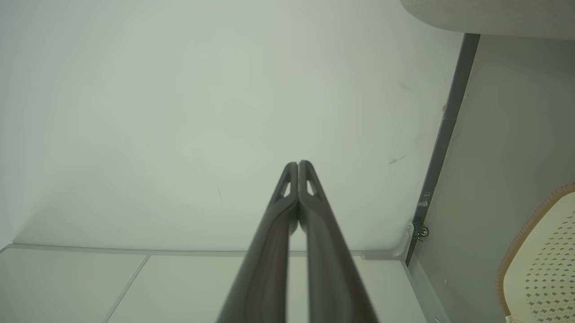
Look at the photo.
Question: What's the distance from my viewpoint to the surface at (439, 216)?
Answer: Approximately 873 mm

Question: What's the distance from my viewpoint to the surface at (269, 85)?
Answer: Approximately 700 mm

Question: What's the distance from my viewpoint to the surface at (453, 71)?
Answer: Approximately 669 mm

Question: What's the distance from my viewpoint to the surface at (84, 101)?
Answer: Approximately 725 mm

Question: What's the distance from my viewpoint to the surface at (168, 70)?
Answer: Approximately 672 mm

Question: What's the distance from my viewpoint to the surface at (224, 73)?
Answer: Approximately 681 mm

